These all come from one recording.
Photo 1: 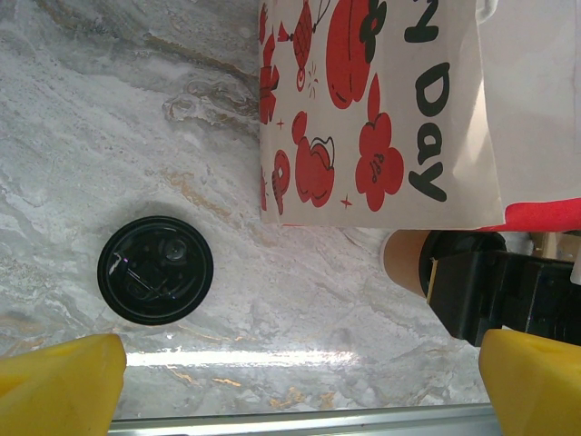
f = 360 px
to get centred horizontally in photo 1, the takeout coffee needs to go left.
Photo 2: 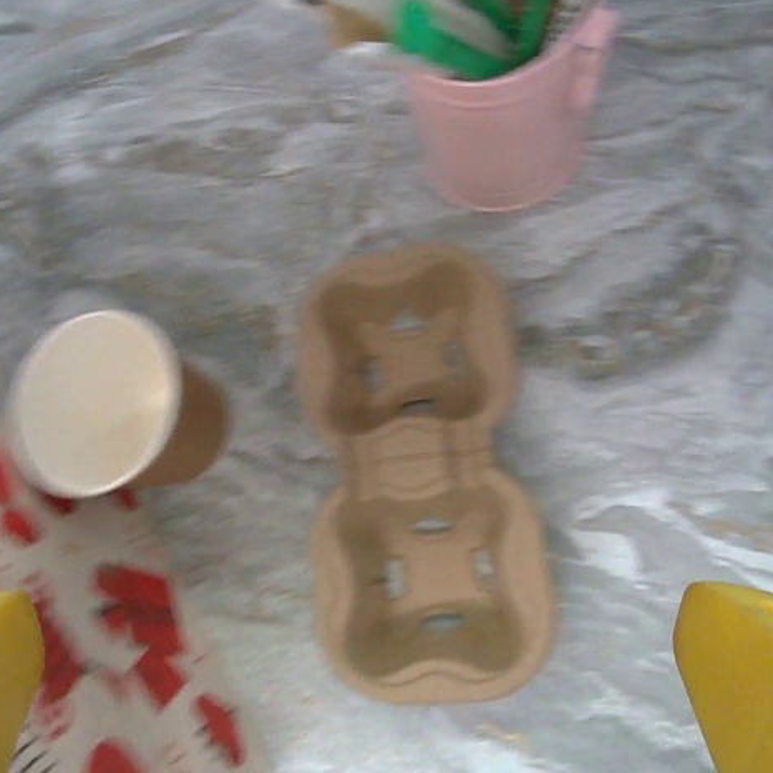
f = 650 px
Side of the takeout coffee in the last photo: left.
